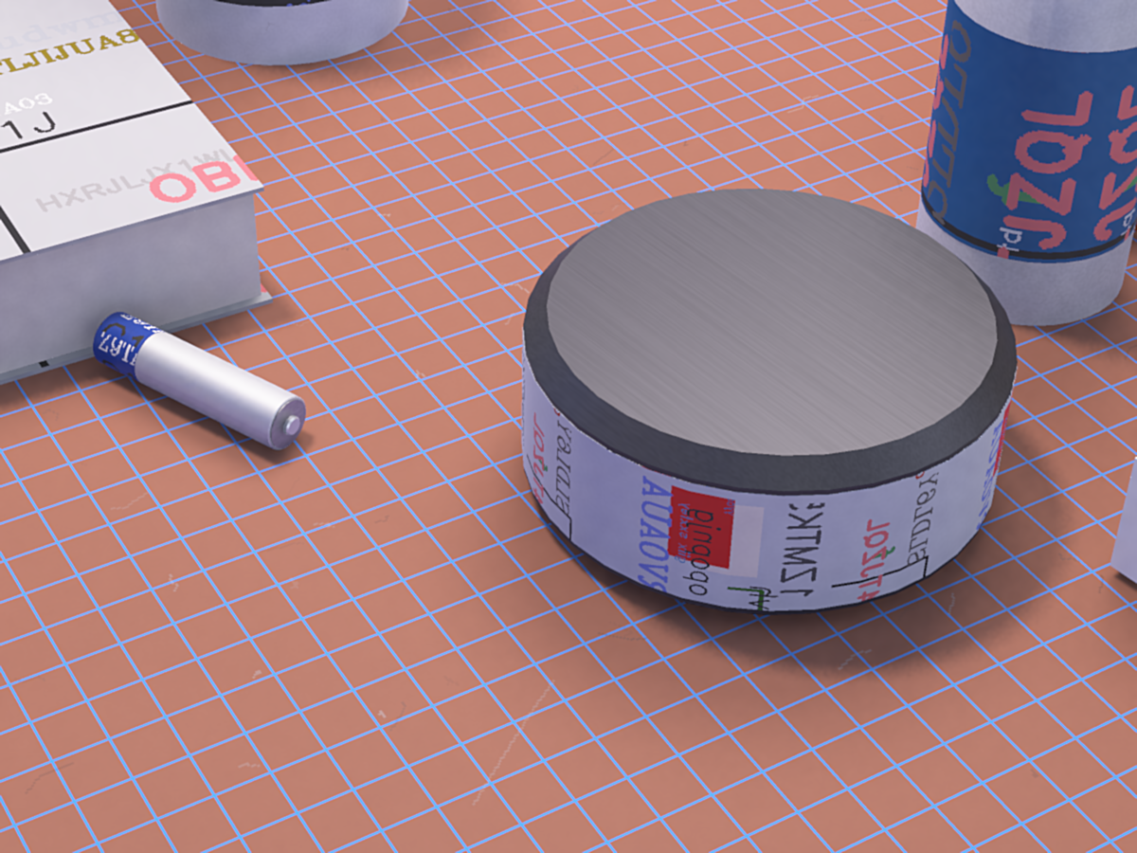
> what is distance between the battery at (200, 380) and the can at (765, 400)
0.108 metres
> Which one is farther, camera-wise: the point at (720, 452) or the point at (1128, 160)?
The point at (1128, 160)
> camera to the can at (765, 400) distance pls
0.364 metres
